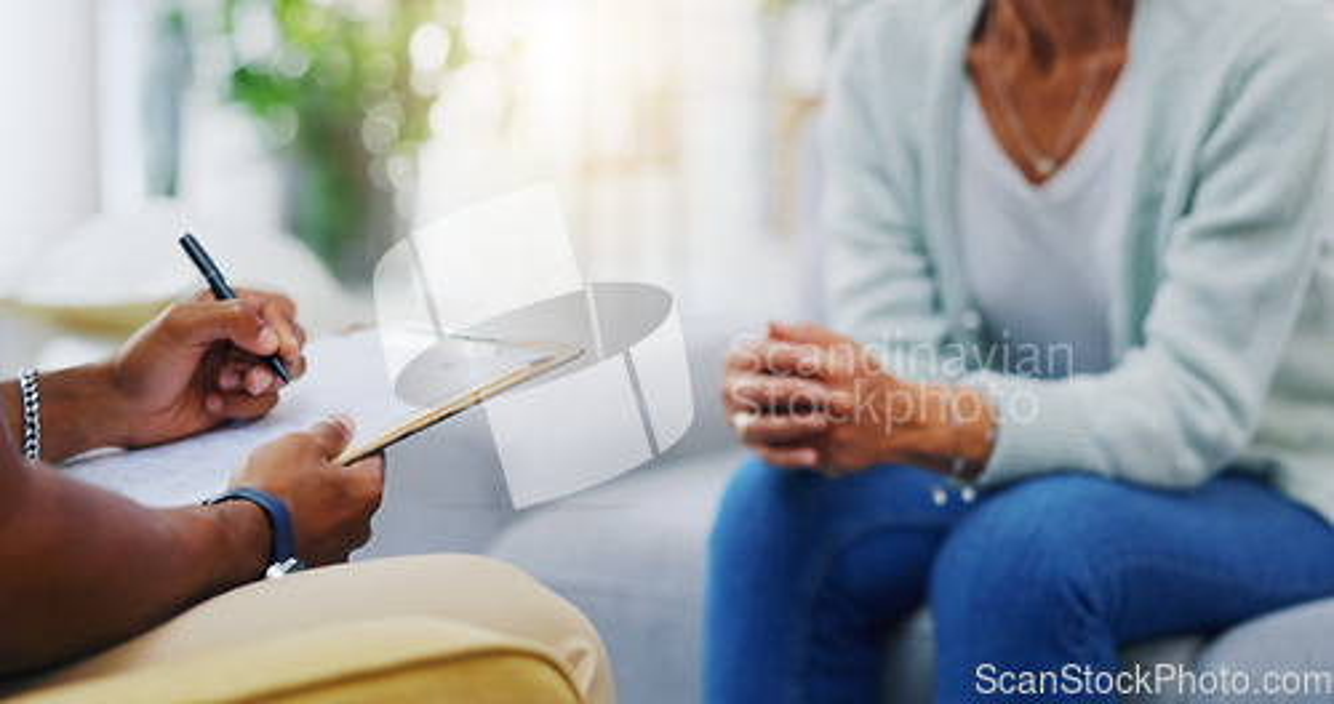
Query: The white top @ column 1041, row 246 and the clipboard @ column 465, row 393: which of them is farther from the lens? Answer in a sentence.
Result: From the camera's viewpoint, the farther of the white top @ column 1041, row 246 and the clipboard @ column 465, row 393 is the white top.
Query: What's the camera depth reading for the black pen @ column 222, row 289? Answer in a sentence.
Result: From the viewpoint of this photo, the black pen @ column 222, row 289 is 1.51m away.
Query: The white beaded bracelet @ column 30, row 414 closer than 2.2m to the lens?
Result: yep
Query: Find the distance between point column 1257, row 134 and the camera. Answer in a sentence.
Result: The picture puts point column 1257, row 134 at a depth of 2.48m.
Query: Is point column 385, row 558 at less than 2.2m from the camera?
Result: yep
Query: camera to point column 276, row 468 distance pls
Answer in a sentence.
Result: Point column 276, row 468 lies at roughly 1.45m from the camera.
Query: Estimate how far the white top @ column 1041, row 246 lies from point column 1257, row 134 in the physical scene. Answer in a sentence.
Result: The Euclidean distance from point column 1257, row 134 to the white top @ column 1041, row 246 measures 0.37m.
